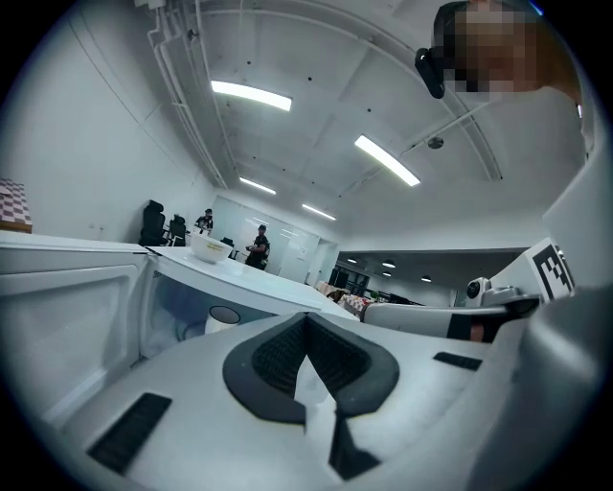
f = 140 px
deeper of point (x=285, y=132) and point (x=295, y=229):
point (x=295, y=229)
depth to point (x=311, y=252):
5.46 m
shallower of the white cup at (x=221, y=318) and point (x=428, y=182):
the white cup at (x=221, y=318)
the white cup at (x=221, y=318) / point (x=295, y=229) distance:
5.25 m
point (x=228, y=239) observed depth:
4.83 m
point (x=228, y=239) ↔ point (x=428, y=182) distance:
6.07 m
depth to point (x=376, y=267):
5.11 m
